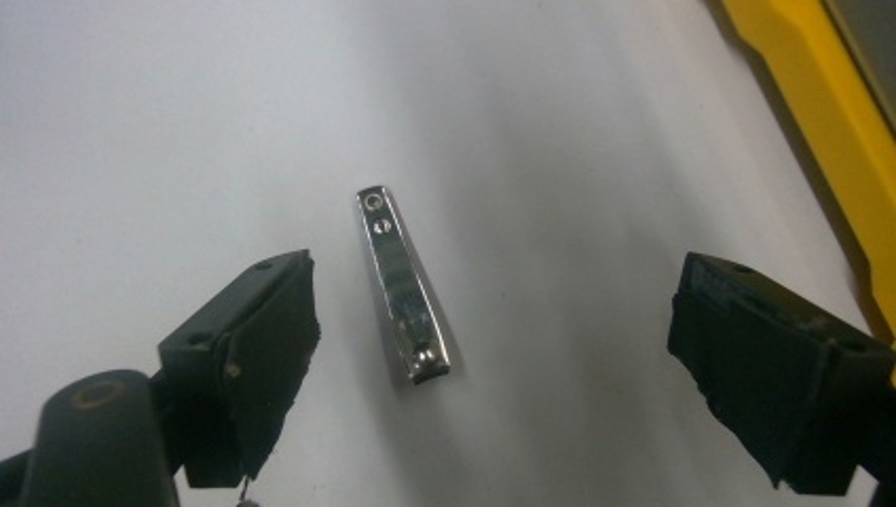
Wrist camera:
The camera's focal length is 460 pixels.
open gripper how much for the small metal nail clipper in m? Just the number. 0.012
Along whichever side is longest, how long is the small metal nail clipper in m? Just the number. 0.057
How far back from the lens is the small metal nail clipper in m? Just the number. 0.128
